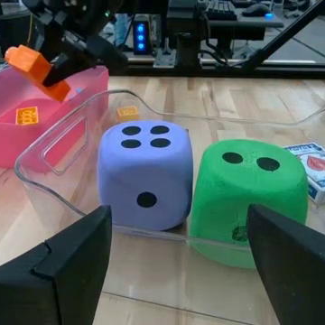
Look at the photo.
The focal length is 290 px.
(1) what's the forward distance to the brick at <26, 61> from the fingertips along the tool axis
Reply in plain English.
Solution: 312 millimeters in the pointing direction.
(2) Gripper needs to go left or right to reach the brick at <26, 61>? Reply in plain English.
Solution: Going by the photo, left.
(3) The brick at <26, 61> relative to the end effector axis, up/down, as seen from the wrist camera? Reply in plain English.
Solution: The brick at <26, 61> is 53 millimeters up.
